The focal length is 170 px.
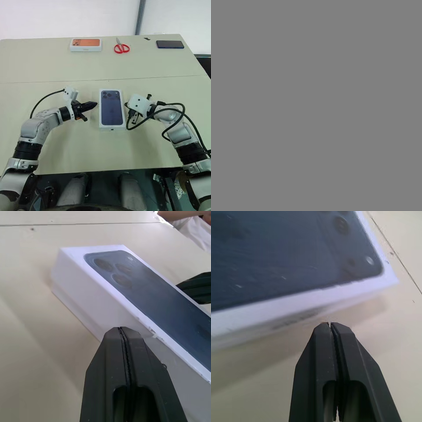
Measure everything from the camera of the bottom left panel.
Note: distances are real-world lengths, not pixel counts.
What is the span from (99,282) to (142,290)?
0.121 feet

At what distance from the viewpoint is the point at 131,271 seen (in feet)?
0.457

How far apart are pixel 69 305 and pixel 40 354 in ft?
0.145

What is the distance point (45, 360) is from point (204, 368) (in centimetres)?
8.7

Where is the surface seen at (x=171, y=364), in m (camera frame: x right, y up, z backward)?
(0.035, -0.025, -0.091)

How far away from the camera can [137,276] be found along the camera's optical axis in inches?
5.49

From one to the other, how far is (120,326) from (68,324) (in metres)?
0.049

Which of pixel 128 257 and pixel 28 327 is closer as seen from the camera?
pixel 28 327

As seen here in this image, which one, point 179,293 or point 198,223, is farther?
point 198,223

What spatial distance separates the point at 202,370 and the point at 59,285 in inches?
4.09

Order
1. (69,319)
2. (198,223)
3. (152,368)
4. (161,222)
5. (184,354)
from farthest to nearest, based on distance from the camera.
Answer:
(198,223)
(161,222)
(69,319)
(184,354)
(152,368)

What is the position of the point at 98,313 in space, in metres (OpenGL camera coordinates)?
(-0.004, 0.002, -0.110)

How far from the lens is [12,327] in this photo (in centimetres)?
10.6

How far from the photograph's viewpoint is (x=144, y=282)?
13.9 centimetres

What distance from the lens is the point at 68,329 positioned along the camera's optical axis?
0.407 feet

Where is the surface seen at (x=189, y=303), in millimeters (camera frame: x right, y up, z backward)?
(76, 11, -157)

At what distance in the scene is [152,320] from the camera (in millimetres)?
99

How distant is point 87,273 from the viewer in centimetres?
10.5

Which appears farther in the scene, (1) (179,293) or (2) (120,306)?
(1) (179,293)

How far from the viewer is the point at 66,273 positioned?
0.118 m

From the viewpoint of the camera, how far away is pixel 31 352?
0.334 ft

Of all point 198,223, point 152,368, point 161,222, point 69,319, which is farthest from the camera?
point 198,223

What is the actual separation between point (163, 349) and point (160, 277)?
9.8 centimetres
